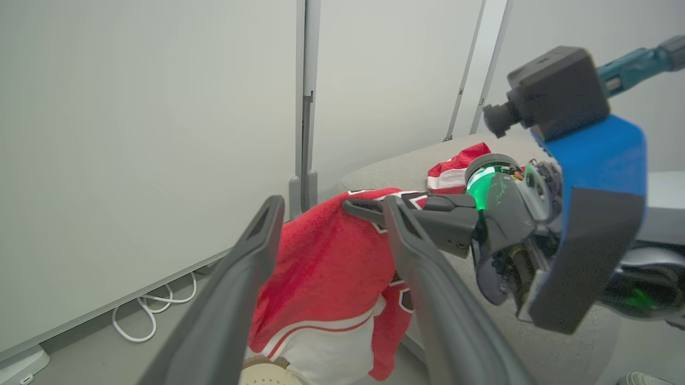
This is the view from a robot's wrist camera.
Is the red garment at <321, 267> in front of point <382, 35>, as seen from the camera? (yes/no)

Yes

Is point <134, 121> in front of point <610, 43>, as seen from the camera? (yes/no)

Yes

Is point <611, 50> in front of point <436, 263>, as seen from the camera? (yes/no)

No

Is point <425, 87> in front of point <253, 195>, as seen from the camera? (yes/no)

No

